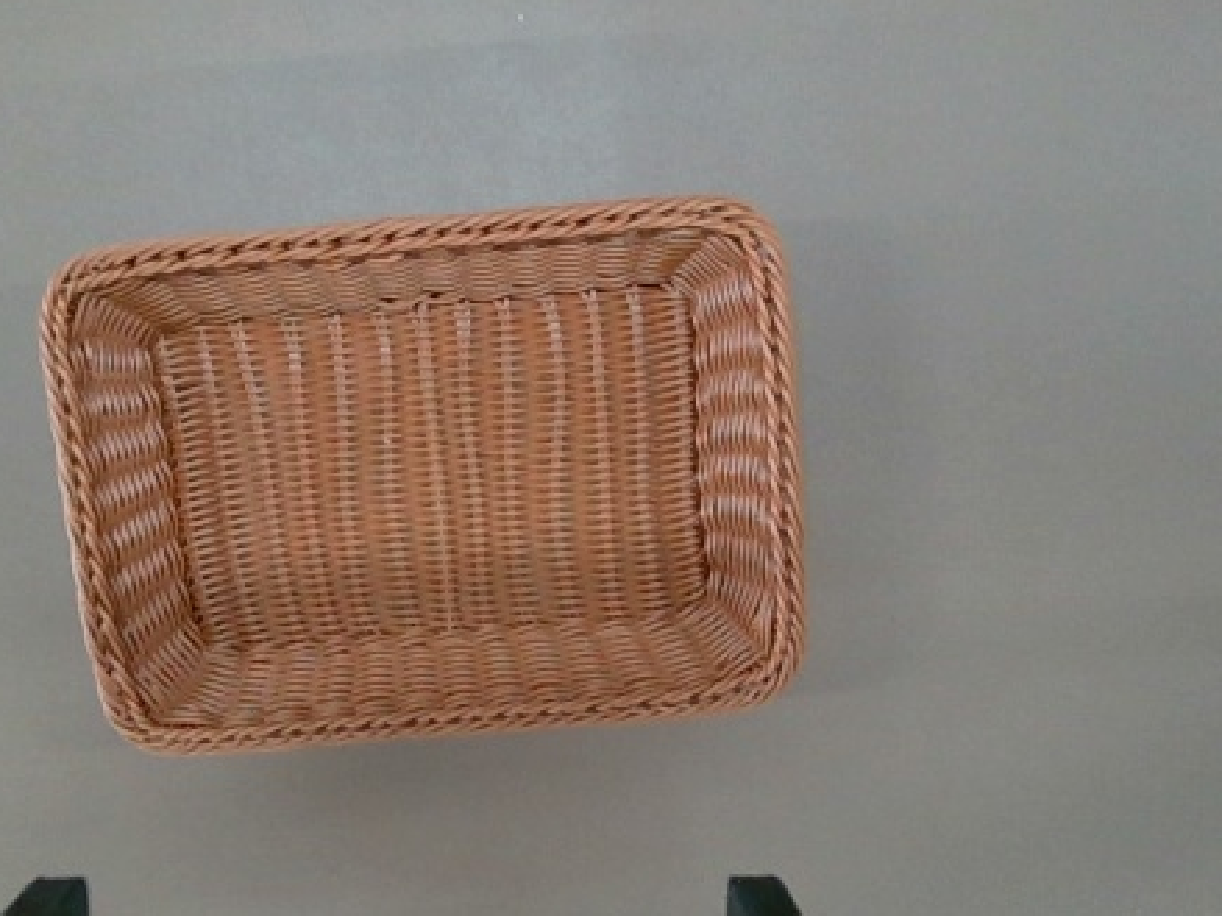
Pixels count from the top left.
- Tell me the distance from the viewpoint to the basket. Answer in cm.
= 55.7
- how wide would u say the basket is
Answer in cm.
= 23.8
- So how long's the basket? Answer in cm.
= 33.9
